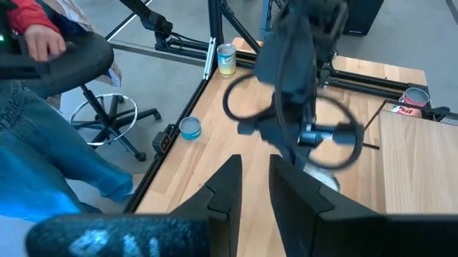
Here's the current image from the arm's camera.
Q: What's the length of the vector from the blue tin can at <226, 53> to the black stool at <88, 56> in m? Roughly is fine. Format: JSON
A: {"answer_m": 0.79}
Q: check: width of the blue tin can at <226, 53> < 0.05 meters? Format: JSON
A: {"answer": false}
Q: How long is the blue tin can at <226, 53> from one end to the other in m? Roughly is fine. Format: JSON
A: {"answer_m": 0.12}
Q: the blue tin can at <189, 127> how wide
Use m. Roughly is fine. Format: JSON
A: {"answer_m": 0.06}
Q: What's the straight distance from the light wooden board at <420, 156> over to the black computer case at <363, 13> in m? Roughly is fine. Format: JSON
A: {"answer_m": 2.28}
